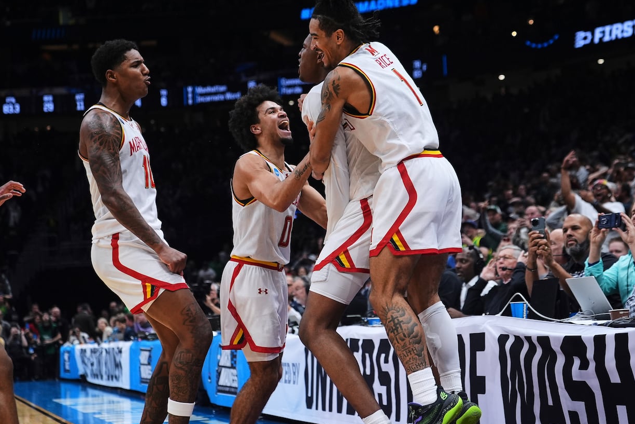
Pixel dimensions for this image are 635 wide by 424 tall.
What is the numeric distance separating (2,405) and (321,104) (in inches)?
79.7

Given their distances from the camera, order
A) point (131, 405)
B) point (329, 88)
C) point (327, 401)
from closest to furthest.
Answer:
point (329, 88)
point (327, 401)
point (131, 405)

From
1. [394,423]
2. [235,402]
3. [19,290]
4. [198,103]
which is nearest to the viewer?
[235,402]

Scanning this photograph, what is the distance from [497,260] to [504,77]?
61.5ft

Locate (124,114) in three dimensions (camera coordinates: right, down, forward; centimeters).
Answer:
(-106, -53, 424)

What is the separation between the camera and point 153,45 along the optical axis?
105 feet

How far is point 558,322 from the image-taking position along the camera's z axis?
454 centimetres

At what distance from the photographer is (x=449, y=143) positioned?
75.2 feet

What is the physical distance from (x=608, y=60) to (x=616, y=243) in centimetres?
1734

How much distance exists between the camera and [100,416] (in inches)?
344

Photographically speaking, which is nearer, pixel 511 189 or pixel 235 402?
pixel 235 402

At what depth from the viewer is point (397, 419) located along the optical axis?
543cm

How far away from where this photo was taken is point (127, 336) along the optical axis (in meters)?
14.3

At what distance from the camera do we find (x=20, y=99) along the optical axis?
94.6 feet

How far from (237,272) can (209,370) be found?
546 centimetres

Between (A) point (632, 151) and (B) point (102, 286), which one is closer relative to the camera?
(A) point (632, 151)

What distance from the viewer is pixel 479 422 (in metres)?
4.75

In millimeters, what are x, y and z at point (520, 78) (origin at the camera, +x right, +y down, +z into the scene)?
(6347, -4186, 24386)

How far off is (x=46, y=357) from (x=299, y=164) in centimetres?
1672

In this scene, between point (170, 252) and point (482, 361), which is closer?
point (170, 252)

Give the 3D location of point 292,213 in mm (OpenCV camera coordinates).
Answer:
(-144, 9, 4473)

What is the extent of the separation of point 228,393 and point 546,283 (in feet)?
14.8

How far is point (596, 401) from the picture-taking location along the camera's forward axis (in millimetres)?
3926
